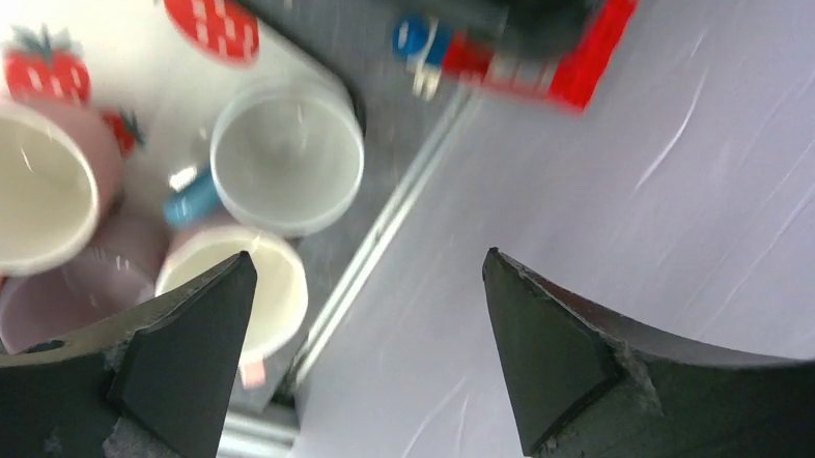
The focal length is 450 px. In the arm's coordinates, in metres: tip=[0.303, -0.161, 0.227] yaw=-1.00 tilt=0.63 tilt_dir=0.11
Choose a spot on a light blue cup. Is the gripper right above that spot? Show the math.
Light blue cup: at (289, 159)
Going straight down, the gripper lands at: (301, 169)
Offset right in the picture ≈ -0.006 m
Offset up in the picture ≈ 0.005 m
Picture right, in the arm's axes = (cos(yaw), sin(yaw)) = (cos(-1.00), sin(-1.00)) = (0.540, -0.841)
Picture up, in the arm's axes = (-sin(yaw), cos(yaw)) = (0.841, 0.540)
Move = offset right · picture right + offset up · picture up = -0.006 · (0.540, -0.841) + 0.005 · (0.841, 0.540) = (0.001, 0.008) m
Goal = tip + move = (0.303, -0.161) + (0.001, 0.008) = (0.304, -0.153) m
Distance to move = √(0.001² + 0.008²) = 0.008 m
Lined up (within 0.02 m)? 0.008 < 0.02, so yes
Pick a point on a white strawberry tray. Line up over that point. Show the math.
White strawberry tray: at (134, 59)
Going straight down, the gripper lands at: (301, 169)
Offset right in the picture ≈ -0.095 m
Offset up in the picture ≈ 0.065 m
Picture right, in the arm's axes = (cos(yaw), sin(yaw)) = (cos(-1.00), sin(-1.00)) = (0.540, -0.841)
Picture up, in the arm's axes = (-sin(yaw), cos(yaw)) = (0.841, 0.540)
Move = offset right · picture right + offset up · picture up = -0.095 · (0.540, -0.841) + 0.065 · (0.841, 0.540) = (0.003, 0.115) m
Goal = tip + move = (0.303, -0.161) + (0.003, 0.115) = (0.306, -0.046) m
Distance to move = √(0.003² + 0.115²) = 0.115 m
Lined up before the move (within 0.02 m)? 0.115 ≥ 0.02, so no
